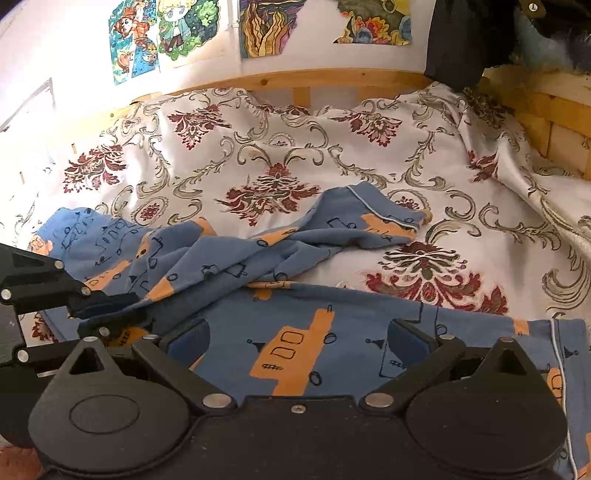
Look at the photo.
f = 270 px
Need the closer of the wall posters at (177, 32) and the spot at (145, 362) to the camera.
The spot at (145, 362).
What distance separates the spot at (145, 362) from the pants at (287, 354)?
122 mm.
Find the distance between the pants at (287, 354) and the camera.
178 mm.
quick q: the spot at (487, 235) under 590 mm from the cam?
Yes.
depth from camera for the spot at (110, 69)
709 mm.
